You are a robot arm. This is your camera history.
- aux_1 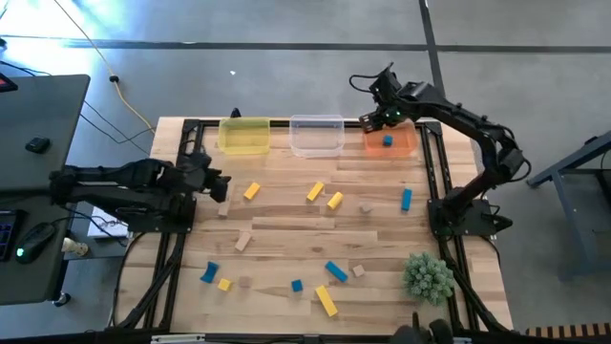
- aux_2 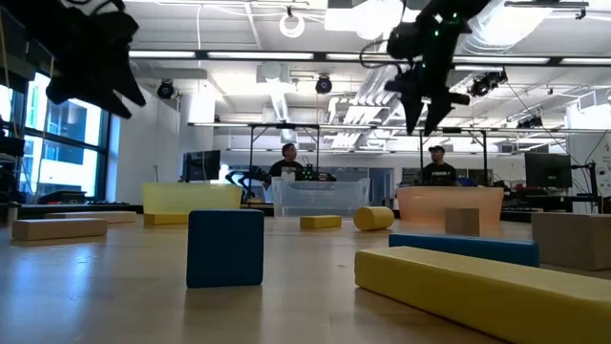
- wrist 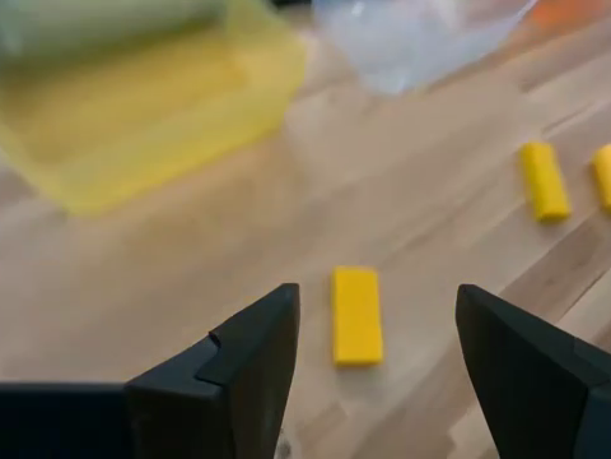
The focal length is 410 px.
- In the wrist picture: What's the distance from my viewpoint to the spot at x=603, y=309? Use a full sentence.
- From where the picture was taken, the spot at x=603, y=309 is about 31.1 cm away.
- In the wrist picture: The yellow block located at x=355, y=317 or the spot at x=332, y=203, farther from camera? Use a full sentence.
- Looking at the yellow block located at x=355, y=317 and the spot at x=332, y=203, the one further back is the spot at x=332, y=203.
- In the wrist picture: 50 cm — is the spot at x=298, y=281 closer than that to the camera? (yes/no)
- Yes
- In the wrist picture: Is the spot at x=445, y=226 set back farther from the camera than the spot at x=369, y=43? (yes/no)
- No
